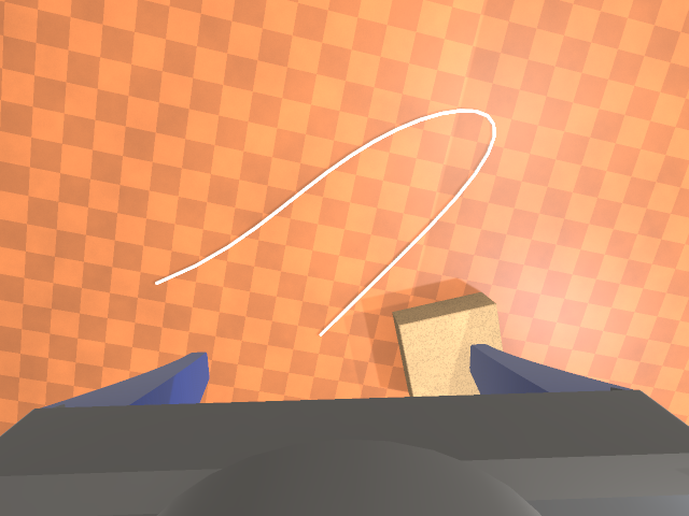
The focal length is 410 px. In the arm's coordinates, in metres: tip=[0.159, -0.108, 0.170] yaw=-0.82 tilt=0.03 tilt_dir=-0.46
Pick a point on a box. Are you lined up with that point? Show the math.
Box: pixel (445, 343)
Going straight down, the gripper lands at: (329, 240)
Offset right in the picture: about 0.100 m
Offset up in the picture: about -0.089 m
Picture right, in the arm's axes = (cos(yaw), sin(yaw)) = (cos(-0.82), sin(-0.82)) = (0.682, -0.731)
Picture up, in the arm's axes = (-sin(yaw), cos(yaw)) = (0.731, 0.682)
Move = offset right * picture right + offset up * picture up = 0.100 * (0.682, -0.731) + (-0.089) * (0.731, 0.682) = (0.003, -0.134) m
Target = tip + move = (0.159, -0.108) + (0.003, -0.134) = (0.162, -0.242) m
Length of the move = sqrt(0.003^2 + (-0.134)^2) = 0.134 m
Lined up (within 0.02 m)? 0.134 >= 0.02, so no
